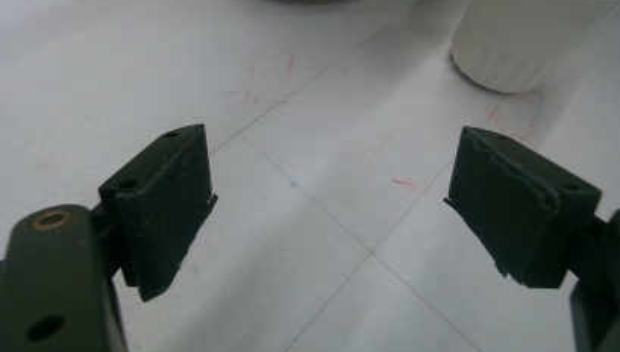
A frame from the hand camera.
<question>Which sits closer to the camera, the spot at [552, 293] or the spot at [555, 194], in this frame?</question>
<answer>That's the spot at [555, 194].</answer>
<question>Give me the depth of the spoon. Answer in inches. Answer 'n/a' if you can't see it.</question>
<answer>n/a</answer>
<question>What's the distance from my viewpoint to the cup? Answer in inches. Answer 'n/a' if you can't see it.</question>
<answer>Roughly 6.5 inches from the viewpoint.</answer>
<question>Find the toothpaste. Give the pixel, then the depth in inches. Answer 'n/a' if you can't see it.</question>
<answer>n/a</answer>
